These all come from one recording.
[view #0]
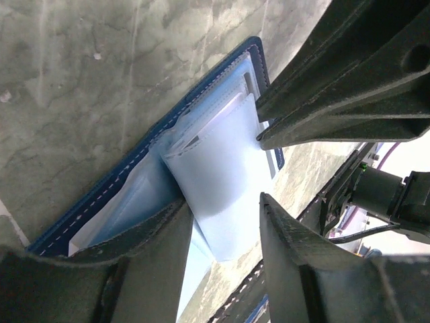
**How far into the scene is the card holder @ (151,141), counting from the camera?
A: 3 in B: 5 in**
B

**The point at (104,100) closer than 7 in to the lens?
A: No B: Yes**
B

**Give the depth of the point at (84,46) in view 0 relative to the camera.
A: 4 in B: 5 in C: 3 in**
A

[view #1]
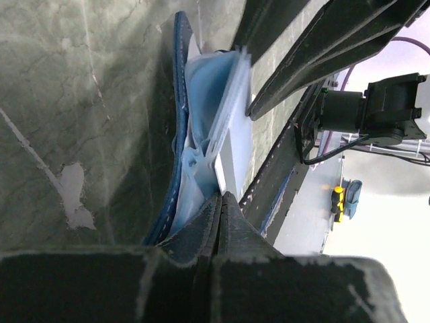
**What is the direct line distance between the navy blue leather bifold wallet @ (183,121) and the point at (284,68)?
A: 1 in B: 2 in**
B

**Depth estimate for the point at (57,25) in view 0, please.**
3 in

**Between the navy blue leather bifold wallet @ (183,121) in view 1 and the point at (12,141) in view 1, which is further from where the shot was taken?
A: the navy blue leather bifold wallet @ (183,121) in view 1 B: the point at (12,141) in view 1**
A

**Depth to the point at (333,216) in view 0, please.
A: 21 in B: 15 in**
B

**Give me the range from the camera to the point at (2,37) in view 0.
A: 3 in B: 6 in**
A

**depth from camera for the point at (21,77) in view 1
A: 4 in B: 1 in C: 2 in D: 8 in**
A

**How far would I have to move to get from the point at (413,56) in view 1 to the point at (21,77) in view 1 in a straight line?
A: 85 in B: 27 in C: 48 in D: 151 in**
B

